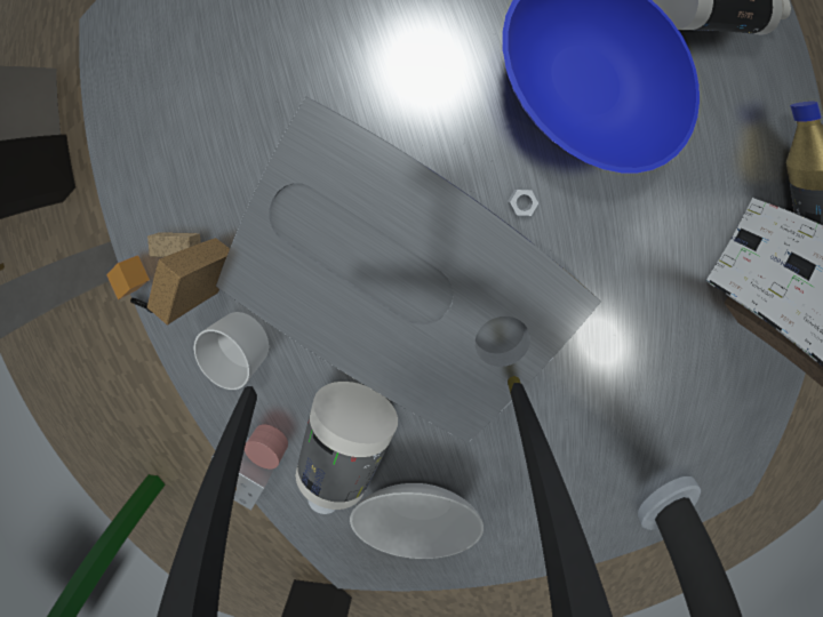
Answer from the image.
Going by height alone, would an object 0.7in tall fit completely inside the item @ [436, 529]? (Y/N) Y.
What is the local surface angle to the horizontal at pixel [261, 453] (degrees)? 0 degrees.
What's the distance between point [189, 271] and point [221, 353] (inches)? 4.0in.
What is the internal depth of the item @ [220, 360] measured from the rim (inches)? 1.2in.
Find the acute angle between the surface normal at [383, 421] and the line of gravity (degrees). 90 degrees.
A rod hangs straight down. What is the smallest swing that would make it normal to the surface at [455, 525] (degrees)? 43 degrees.
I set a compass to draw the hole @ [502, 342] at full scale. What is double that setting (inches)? 1.4in.
